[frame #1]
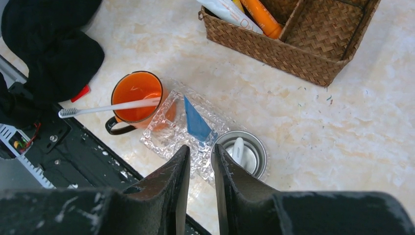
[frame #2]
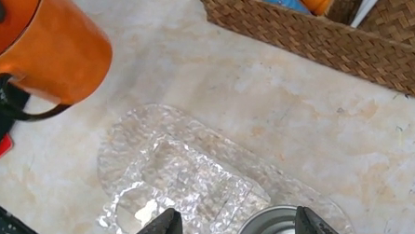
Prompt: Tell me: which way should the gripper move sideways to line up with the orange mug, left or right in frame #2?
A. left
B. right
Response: A

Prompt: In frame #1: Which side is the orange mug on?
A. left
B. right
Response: A

